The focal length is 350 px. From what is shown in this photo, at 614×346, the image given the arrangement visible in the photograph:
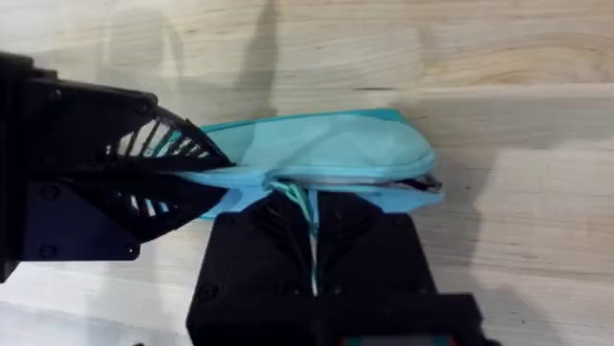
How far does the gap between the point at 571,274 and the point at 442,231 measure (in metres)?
0.090

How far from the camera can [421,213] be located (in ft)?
0.894

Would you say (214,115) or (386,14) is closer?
(386,14)

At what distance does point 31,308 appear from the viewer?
1.250 ft

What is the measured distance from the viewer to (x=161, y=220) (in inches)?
8.29

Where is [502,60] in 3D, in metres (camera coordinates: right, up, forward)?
(0.138, 0.078, 0.254)

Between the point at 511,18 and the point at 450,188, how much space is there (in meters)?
0.130

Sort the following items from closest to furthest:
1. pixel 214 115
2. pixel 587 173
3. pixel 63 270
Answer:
pixel 587 173 → pixel 214 115 → pixel 63 270

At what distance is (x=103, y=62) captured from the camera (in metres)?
0.344

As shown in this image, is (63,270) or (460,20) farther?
(63,270)

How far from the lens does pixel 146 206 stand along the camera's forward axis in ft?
0.680

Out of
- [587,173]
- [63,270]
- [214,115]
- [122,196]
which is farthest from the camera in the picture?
[63,270]

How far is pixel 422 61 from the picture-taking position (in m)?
0.268

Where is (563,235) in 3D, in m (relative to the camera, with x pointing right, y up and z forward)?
(0.179, -0.048, 0.248)

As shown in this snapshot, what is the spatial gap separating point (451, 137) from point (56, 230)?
0.258 m

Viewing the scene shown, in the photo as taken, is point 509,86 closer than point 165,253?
Yes

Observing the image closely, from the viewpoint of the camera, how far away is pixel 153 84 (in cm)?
33.0

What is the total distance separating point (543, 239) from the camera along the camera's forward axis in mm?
252

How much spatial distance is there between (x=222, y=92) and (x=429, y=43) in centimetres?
17.7

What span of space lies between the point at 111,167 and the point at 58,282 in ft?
0.880

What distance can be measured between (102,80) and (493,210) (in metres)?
0.370

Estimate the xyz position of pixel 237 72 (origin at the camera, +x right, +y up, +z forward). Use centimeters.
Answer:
(-6.5, 8.4, 30.8)

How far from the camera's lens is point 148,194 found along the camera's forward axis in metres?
0.204
